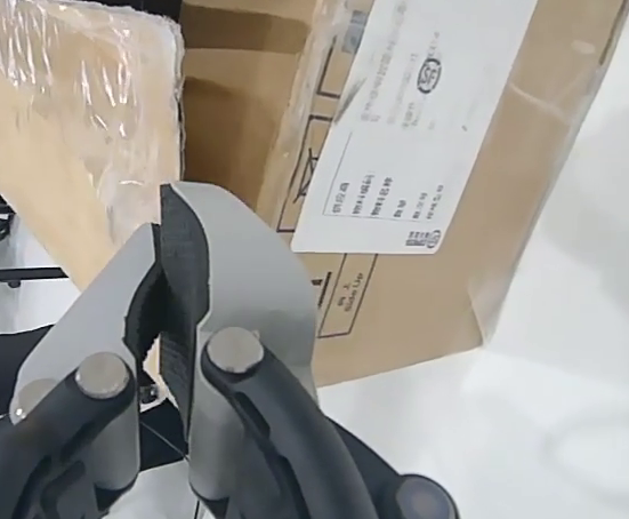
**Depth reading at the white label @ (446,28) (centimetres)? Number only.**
16.6

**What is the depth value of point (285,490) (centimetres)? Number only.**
7.3

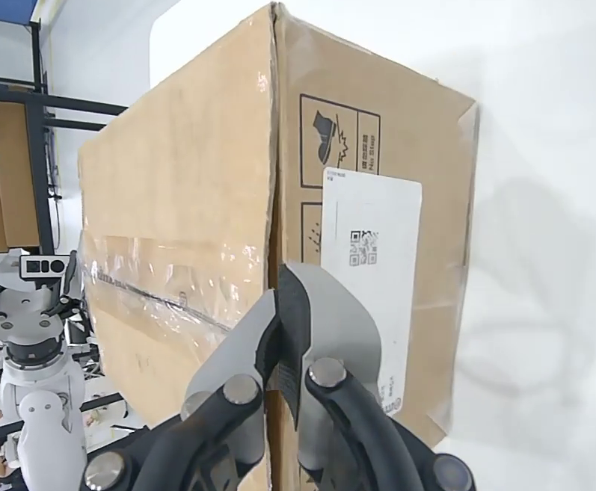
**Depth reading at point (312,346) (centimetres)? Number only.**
8.7

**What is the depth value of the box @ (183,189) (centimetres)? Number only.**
18.9

